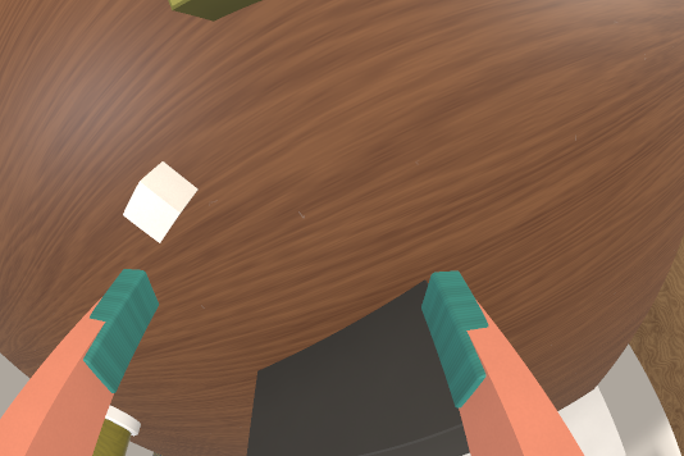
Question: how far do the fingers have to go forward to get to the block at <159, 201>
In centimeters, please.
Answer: Around 1cm

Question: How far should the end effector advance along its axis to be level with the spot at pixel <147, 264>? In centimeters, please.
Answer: Around 3cm

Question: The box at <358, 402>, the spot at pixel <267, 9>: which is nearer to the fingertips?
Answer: The box at <358, 402>

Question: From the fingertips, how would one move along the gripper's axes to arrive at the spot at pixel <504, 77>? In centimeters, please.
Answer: 7cm right / 7cm up / 2cm forward

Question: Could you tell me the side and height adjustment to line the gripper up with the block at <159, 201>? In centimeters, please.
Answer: 4cm left / 3cm up

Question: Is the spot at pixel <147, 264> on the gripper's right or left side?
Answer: Left

